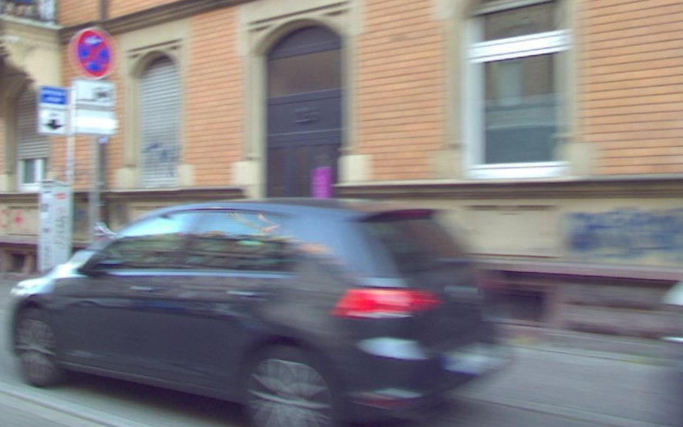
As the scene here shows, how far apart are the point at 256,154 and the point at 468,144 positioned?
302 centimetres

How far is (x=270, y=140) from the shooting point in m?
9.96

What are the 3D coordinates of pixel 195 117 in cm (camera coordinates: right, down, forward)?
(-204, -130, 1059)

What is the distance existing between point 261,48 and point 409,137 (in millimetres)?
2647

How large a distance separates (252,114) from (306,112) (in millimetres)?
842

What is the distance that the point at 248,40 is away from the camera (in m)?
9.93

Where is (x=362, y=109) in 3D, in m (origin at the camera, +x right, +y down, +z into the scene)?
(0.24, -1.16, 8.82)

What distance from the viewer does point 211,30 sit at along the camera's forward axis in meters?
10.4

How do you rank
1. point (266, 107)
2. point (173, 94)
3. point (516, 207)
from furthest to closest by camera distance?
1. point (173, 94)
2. point (266, 107)
3. point (516, 207)

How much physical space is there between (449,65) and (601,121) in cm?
173

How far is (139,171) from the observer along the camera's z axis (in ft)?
38.1

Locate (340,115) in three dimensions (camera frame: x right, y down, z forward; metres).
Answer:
(-0.01, -1.15, 9.27)

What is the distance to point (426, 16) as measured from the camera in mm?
8275

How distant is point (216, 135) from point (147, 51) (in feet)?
6.65

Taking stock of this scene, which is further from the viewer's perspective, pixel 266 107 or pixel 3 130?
pixel 3 130

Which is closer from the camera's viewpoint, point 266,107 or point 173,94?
point 266,107

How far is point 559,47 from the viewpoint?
25.1 ft

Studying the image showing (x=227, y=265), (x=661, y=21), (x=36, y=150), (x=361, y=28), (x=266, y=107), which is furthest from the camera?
(x=36, y=150)

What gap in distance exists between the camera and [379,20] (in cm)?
868

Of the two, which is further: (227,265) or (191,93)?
(191,93)

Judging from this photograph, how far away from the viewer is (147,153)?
11.6 meters

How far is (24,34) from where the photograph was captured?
11.9 metres

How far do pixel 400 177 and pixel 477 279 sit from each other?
3933mm
